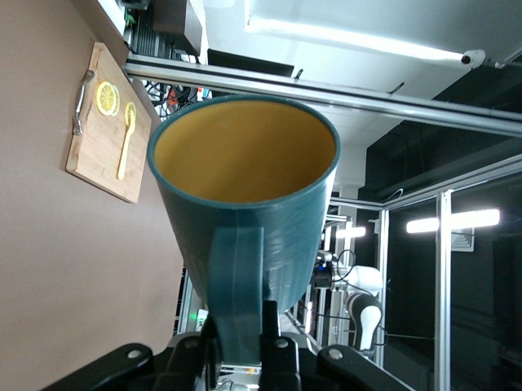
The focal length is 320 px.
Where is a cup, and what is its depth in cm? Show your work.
Pixel: (243, 164)
Opposite edges: (224, 97), (297, 300)
Size in pixels = √((297 − 224)² + (300 − 97)²) = 216 px
Actual size ≈ 10.0 cm
Depth = focal length × actual size ÷ size in pixels = 320 × 10.0 ÷ 216 = 14.8 cm
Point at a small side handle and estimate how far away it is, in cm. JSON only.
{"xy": [78, 129], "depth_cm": 51.7}
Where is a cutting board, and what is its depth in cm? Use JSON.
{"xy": [95, 152], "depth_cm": 57.2}
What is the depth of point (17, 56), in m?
0.379
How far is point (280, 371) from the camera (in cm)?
9.5
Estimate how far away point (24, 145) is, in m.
0.407
